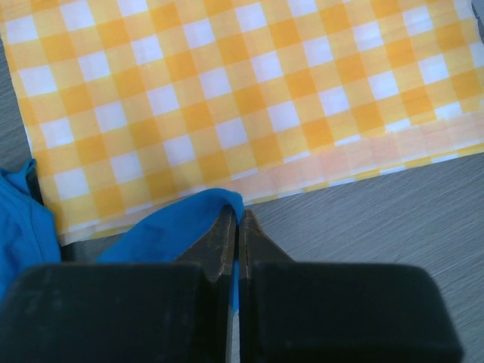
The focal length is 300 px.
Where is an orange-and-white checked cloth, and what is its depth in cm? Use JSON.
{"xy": [155, 101], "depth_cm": 28.0}
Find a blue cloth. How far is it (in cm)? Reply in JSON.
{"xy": [29, 243], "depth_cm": 25.1}
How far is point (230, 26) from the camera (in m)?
0.282
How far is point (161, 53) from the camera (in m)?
0.280
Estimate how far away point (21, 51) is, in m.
0.276
